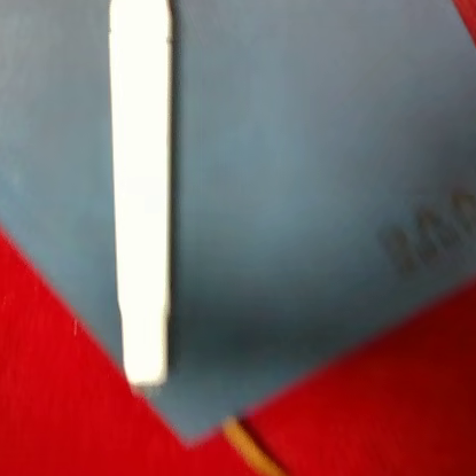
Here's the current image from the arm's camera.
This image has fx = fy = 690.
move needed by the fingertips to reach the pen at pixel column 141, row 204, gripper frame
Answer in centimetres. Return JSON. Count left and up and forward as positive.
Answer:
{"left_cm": 1.7, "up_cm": 0.5, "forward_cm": 10.4}
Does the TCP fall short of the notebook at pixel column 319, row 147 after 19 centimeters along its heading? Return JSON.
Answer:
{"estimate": false}
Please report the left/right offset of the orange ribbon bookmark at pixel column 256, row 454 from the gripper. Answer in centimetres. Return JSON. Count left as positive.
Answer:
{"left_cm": -2.4}
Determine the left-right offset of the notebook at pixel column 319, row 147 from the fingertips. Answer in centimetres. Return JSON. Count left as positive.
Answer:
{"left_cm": -3.9}
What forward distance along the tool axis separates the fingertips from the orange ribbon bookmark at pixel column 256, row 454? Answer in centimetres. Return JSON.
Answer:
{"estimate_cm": 11.5}
